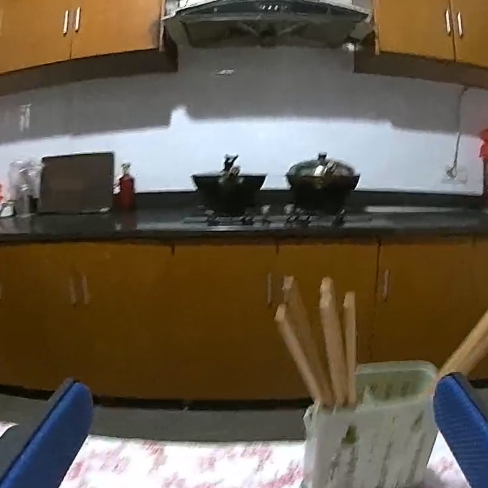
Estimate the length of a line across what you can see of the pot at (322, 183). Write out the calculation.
True size ≈ 27.2 cm
Edge pixels: (289, 169), (347, 198)
Size in pixels = √((347 - 289)² + (198 - 169)²) = 65 px
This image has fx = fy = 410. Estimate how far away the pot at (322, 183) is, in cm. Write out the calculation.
Depth = focal length × true size / size in pixels = 410 × 27.2 / 65 = 171.6 cm
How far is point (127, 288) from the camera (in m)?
1.500
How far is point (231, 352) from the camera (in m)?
1.576
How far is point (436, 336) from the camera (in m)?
1.600
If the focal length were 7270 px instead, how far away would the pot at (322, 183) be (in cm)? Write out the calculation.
Depth = focal length × true size / size in pixels = 7270 × 27.2 / 65 = 3042.2 cm
